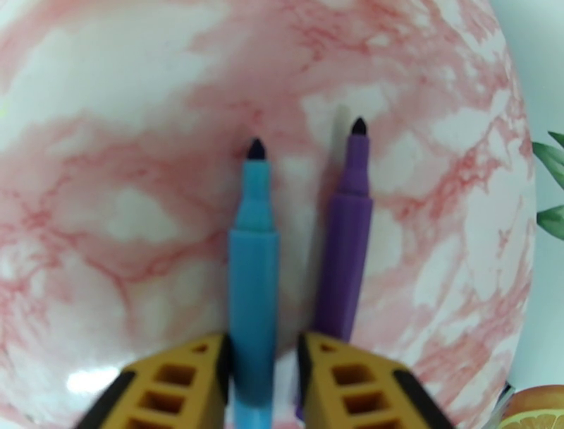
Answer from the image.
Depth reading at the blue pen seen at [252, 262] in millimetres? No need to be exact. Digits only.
80
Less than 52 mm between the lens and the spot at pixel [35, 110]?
No.
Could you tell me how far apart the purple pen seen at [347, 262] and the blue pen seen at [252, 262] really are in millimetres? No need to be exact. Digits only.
31
